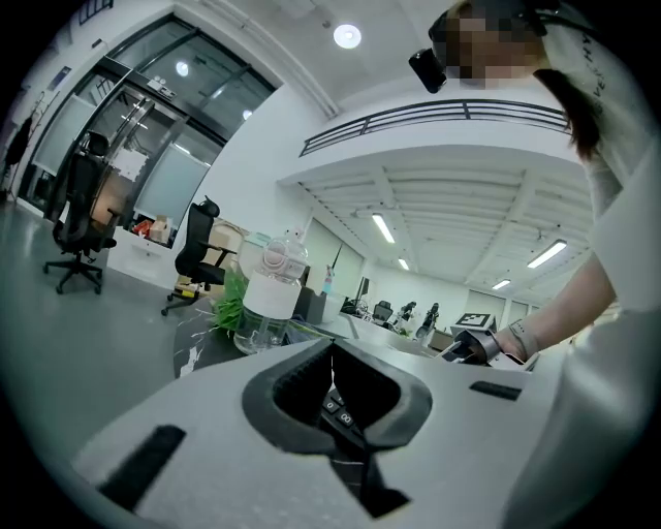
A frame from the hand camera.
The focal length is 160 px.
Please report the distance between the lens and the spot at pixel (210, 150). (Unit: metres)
Roughly 1.793 metres.
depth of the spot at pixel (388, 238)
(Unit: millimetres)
About 3324 millimetres from the camera.
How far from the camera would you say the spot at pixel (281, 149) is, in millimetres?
2501 millimetres from the camera.
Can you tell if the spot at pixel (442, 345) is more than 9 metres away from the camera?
Nope
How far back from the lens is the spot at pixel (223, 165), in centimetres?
I'd estimate 187.9 centimetres.
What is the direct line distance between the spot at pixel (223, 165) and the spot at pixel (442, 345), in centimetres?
About 704.2 centimetres apart.
